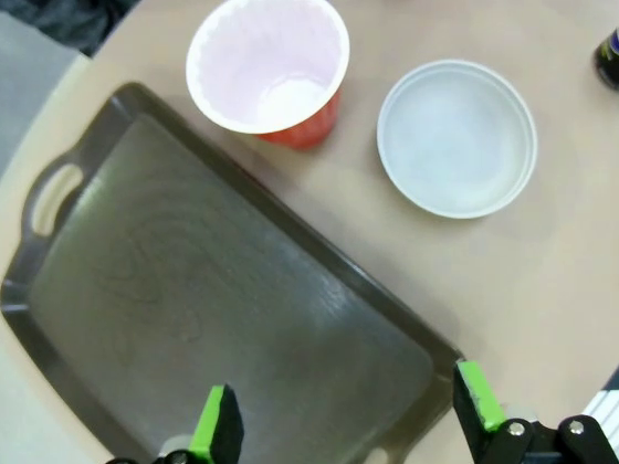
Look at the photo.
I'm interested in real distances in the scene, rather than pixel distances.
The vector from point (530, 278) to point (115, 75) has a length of 42.5 centimeters.
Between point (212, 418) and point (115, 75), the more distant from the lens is point (115, 75).
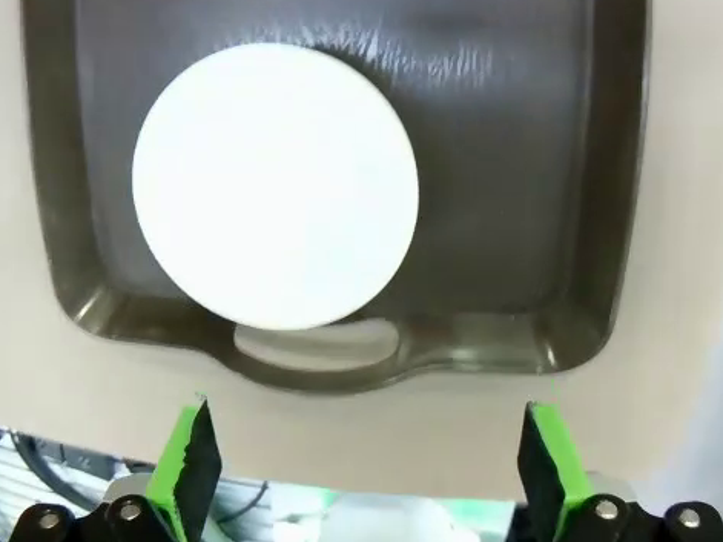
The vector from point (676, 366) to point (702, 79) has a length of 15.6 centimeters.
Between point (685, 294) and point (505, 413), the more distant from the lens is point (505, 413).
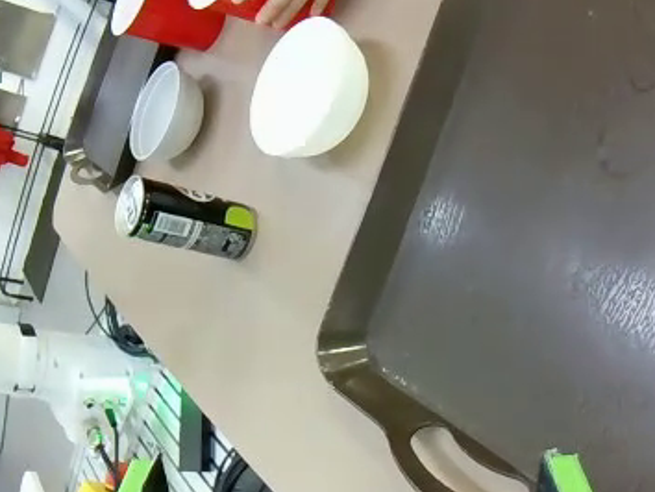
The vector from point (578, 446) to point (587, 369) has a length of 4.0 centimeters.
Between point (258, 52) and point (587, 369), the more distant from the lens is point (258, 52).
